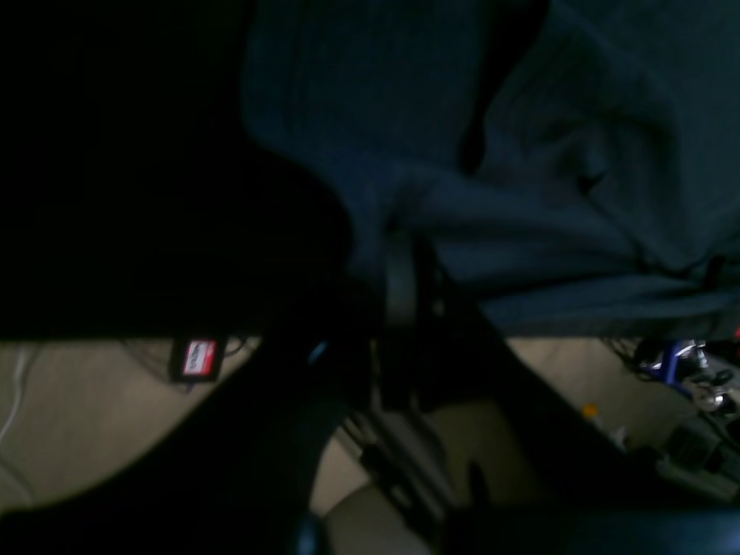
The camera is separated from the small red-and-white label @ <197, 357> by 0.879 m.
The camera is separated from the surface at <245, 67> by 0.127 m.
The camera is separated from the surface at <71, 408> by 0.863 m.
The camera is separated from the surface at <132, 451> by 0.959 m.
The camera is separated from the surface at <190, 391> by 0.975 m.
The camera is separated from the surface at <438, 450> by 0.288 m.
